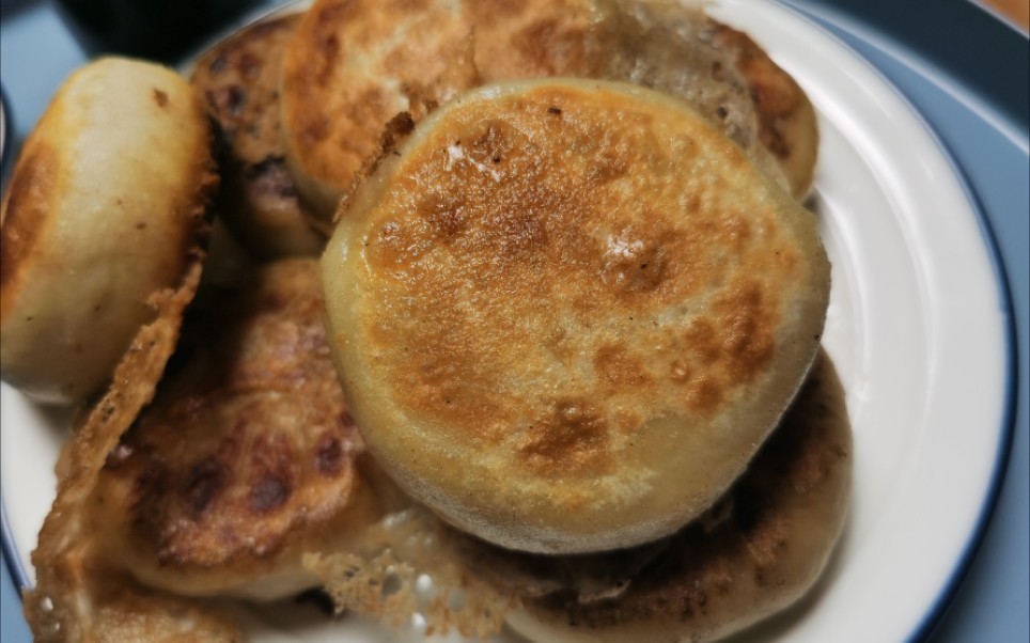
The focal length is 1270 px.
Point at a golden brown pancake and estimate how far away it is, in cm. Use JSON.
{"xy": [570, 310], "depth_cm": 21.1}
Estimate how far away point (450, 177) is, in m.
0.216
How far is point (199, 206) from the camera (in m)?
0.253
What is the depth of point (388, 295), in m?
0.213
